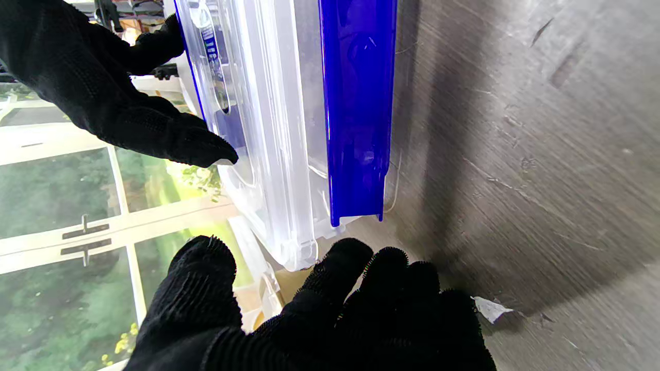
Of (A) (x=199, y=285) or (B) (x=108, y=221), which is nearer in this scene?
(A) (x=199, y=285)

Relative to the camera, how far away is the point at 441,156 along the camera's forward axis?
0.401ft

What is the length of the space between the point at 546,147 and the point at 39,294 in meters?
0.599

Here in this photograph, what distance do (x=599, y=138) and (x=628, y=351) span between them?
6.6 centimetres

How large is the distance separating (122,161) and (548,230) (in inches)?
29.94

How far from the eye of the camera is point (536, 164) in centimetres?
9.2

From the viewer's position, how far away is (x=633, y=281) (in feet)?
0.257

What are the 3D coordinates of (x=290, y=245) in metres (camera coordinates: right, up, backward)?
(-0.015, -0.023, -0.131)

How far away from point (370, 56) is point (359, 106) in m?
0.018

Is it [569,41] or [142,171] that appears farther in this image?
[142,171]

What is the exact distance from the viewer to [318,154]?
11.9 centimetres

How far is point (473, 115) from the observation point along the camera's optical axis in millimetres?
105

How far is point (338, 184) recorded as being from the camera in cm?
11.8

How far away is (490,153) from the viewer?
0.103 metres

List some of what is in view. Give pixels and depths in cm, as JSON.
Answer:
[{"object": "paper scrap", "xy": [489, 309], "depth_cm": 12.4}]

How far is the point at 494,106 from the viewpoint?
0.097m

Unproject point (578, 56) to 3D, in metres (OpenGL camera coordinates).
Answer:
(0.069, 0.038, -0.075)

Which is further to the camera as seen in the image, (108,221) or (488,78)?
(108,221)
